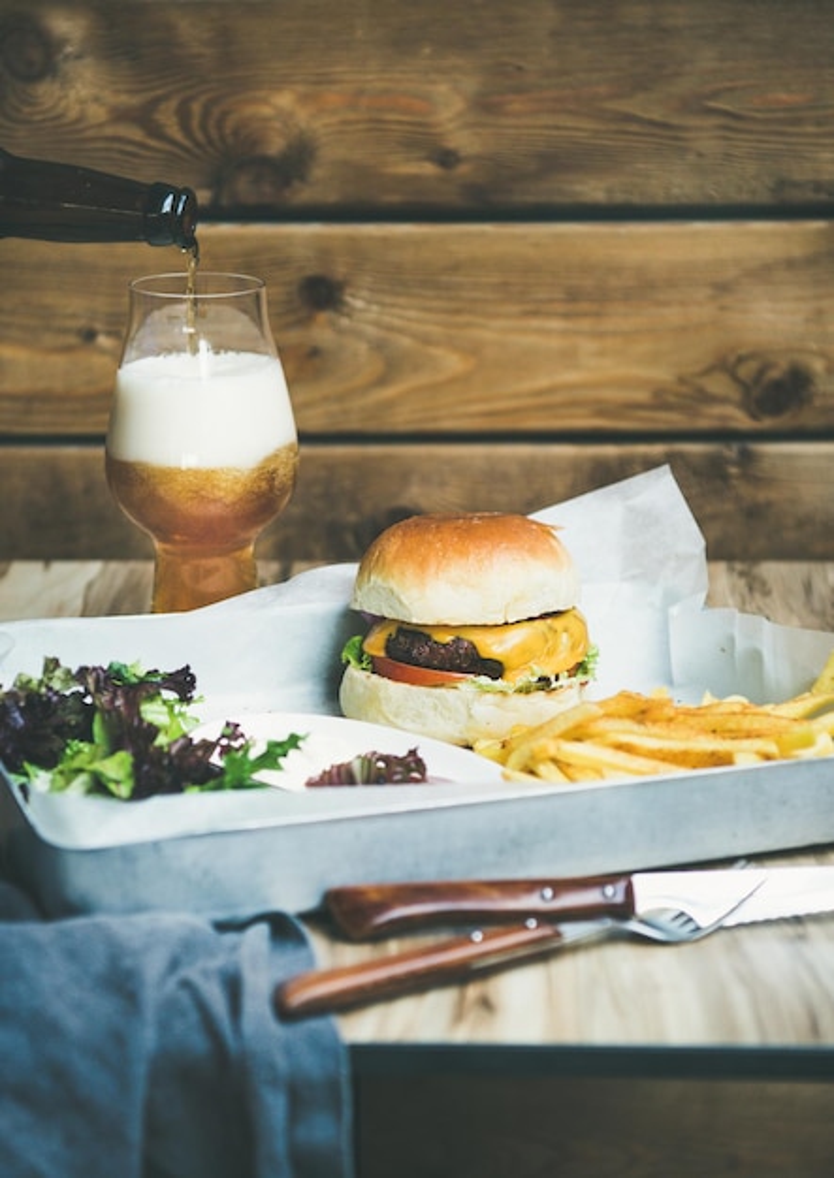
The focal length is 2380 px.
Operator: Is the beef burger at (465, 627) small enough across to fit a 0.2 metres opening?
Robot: Yes.
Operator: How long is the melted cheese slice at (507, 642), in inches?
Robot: The estimated length of the melted cheese slice at (507, 642) is 3.8 inches.
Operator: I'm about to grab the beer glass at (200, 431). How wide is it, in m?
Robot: The breadth of the beer glass at (200, 431) is about 0.086 metres.
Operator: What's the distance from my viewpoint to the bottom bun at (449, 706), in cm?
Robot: The z-distance from the camera to the bottom bun at (449, 706) is 102.7 centimetres.
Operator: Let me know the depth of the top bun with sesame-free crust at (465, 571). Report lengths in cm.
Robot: The distance from the camera to the top bun with sesame-free crust at (465, 571) is 103.8 centimetres.
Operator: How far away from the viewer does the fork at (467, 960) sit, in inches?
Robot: From where the picture was taken, the fork at (467, 960) is about 31.8 inches away.
